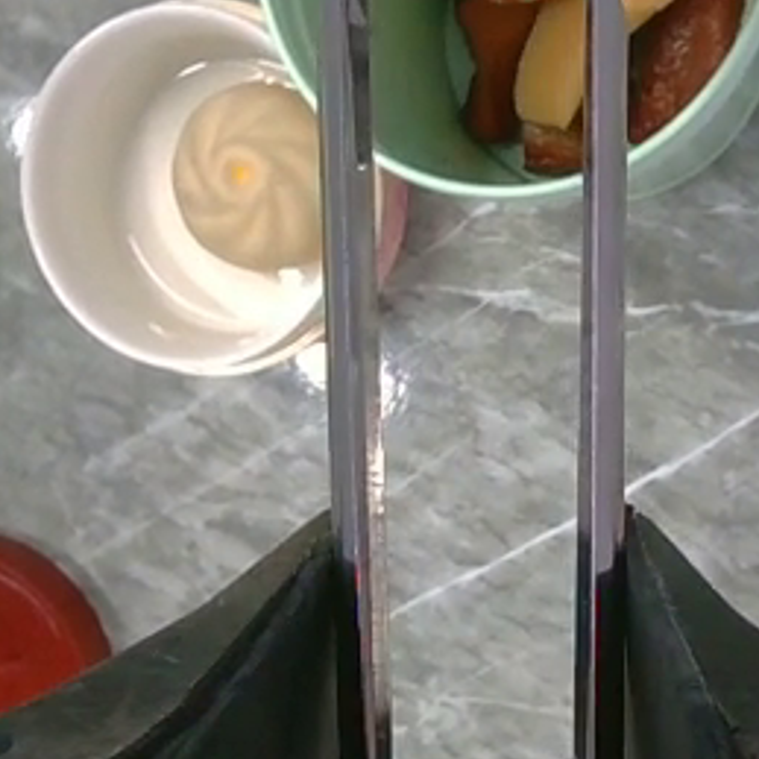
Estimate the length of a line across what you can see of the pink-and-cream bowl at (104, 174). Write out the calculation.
Physical span ≈ 11.3 cm
Opposite edges: (171, 1), (171, 370)
Apparent span = 370 - 1 = 369 px
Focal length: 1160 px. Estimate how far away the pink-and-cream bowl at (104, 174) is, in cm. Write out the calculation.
Depth = focal length × physical span / apparent span = 1160 × 11.3 / 369 = 35.5 cm
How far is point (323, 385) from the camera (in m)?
0.409
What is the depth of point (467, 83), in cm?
32.8
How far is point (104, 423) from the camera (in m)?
0.429
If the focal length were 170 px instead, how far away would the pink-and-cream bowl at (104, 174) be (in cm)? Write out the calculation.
Depth = focal length × physical span / apparent span = 170 × 11.3 / 369 = 5.2 cm
